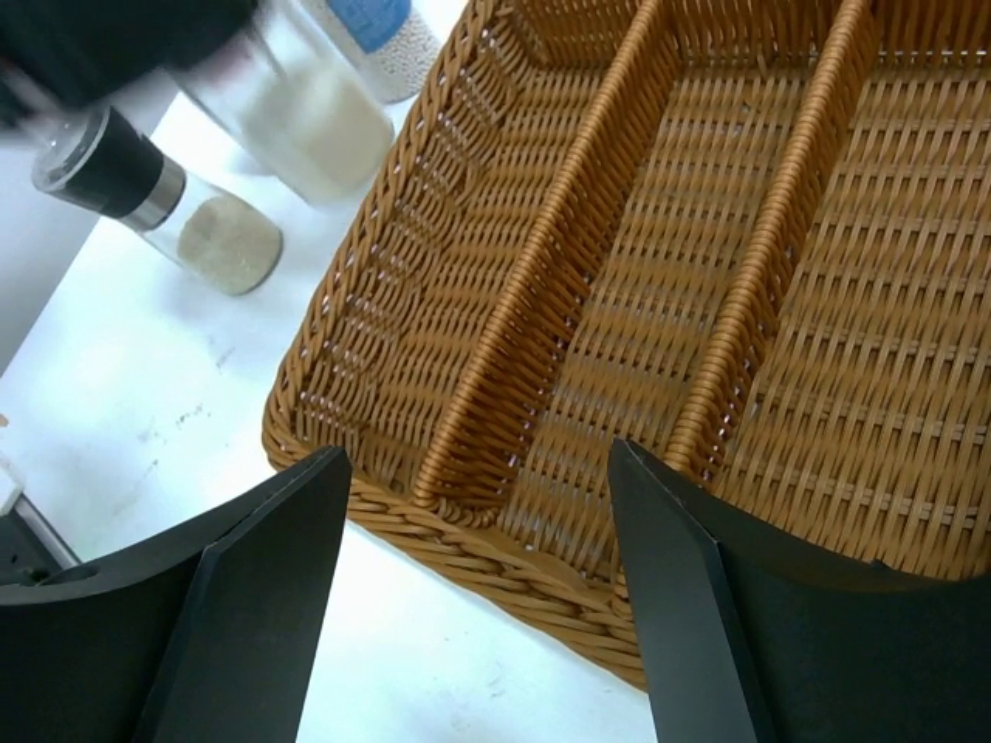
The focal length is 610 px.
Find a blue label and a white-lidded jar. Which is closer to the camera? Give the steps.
Blue label: pixel (373, 22), depth ≈ 37.1 cm
White-lidded jar: pixel (276, 85), depth ≈ 28.2 cm
Depths: 28.2 < 37.1
Answer: white-lidded jar
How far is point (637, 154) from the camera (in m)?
0.29
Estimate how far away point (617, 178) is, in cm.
28.1
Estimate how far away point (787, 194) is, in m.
0.21
